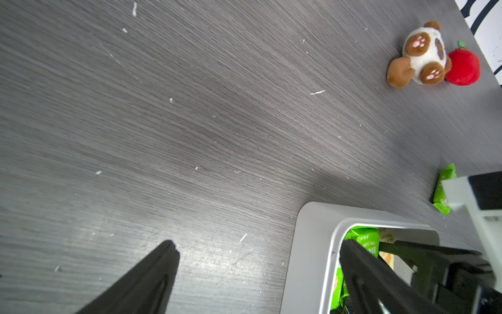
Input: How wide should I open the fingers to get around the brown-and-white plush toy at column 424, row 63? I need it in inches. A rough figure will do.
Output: I'd say 3 in.
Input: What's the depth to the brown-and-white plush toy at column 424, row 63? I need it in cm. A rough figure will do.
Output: Estimated at 25 cm.
